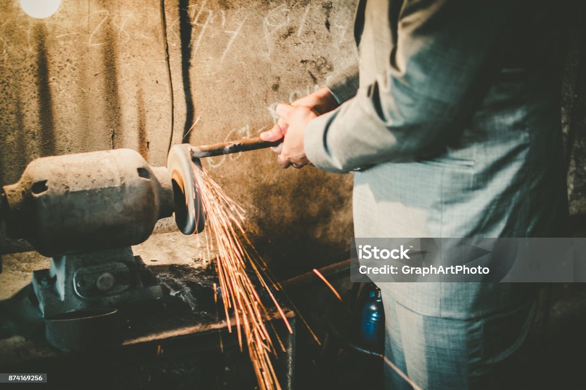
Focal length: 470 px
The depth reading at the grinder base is 0.964 m.
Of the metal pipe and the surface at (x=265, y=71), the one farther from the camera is the surface at (x=265, y=71).
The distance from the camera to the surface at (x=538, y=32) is 0.702 m.
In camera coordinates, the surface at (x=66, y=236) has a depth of 0.899 m.
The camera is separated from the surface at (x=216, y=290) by 1.078 m.
